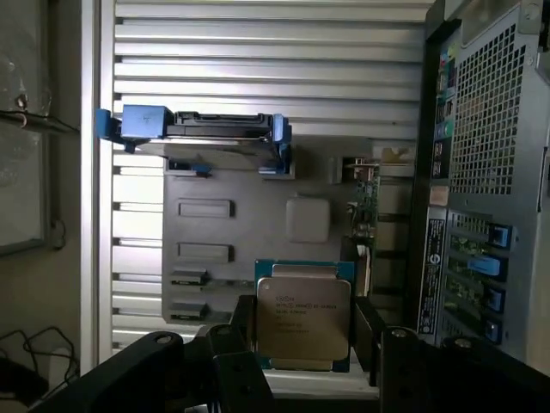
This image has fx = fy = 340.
Input: what is distance between the spot at (199,96) and the spot at (479,37)
Measure in centimetres.
Output: 26.1 centimetres
Input: Report the depth value at the spot at (541,209). Measure in centimetres.
Output: 18.5 centimetres
Input: Which of the two, the spot at (387,16) or the spot at (38,238), is further from the camera?
Output: the spot at (38,238)
Input: please estimate depth for the spot at (23,320)
Measure in centimetres.
Output: 127.6 centimetres
Input: The spot at (199,96) is how far from the camera? Measure in centimetres.
Output: 36.3 centimetres
Input: The spot at (479,37) and the spot at (214,188): which is further from the camera?
Output: the spot at (214,188)
Input: dist the spot at (387,16) to the spot at (23,320)? Measure in centimetres.
Output: 154.9 centimetres
